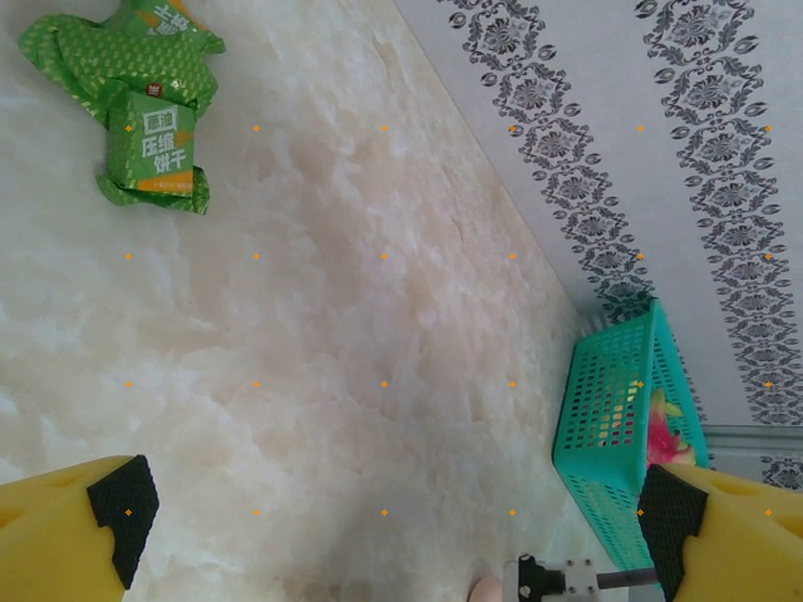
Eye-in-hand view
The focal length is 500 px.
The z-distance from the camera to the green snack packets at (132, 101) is 21 centimetres.
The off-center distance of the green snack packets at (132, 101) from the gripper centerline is 11 centimetres left.
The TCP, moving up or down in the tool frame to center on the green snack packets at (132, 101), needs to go 6 centimetres up.
